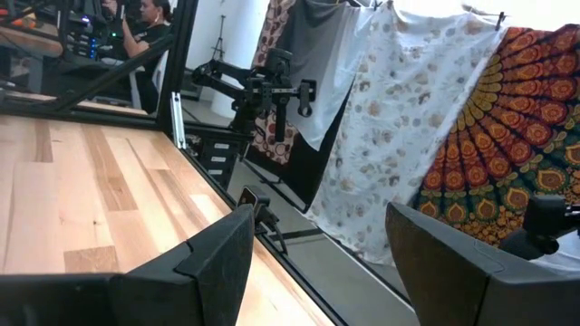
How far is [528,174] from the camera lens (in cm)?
174.1

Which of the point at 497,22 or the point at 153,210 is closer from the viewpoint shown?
the point at 153,210

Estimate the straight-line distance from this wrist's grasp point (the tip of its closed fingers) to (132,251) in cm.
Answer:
30.9

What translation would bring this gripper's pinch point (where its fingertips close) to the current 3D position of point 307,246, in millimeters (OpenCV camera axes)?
(104, 596, 2134)

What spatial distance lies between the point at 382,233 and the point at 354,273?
16.30 inches

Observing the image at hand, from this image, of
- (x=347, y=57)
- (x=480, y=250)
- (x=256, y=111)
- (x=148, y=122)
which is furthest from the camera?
(x=347, y=57)

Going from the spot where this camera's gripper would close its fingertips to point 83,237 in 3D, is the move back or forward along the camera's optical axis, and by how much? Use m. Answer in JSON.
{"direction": "forward", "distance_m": 0.222}

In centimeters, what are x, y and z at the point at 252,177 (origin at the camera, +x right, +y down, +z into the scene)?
(-43.4, 12.4, 316.0)

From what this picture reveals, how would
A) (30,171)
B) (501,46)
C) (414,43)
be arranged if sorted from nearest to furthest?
(30,171), (501,46), (414,43)

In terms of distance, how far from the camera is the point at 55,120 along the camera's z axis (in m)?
0.607

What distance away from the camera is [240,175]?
10.201ft

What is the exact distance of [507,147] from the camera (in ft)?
5.980

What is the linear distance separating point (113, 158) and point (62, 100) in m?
0.220

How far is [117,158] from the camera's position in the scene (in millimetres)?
545

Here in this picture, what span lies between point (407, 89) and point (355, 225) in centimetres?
115.7

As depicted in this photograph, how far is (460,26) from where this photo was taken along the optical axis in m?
2.030

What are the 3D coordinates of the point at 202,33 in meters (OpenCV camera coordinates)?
(-1.581, -2.338, 5.112)

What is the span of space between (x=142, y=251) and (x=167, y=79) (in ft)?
1.662

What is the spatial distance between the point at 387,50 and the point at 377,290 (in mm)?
1803

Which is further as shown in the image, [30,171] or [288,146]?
[288,146]

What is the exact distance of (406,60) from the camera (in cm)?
222.7

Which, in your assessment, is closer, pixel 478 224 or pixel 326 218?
pixel 478 224

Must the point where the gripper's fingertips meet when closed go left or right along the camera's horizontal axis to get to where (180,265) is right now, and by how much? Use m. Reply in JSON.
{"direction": "left", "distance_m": 0.034}

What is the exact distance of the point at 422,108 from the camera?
2.170m

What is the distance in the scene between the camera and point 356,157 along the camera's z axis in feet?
8.072

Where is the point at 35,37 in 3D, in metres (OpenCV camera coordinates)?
(-1.306, -0.655, 1.476)

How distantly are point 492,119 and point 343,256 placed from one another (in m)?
1.412
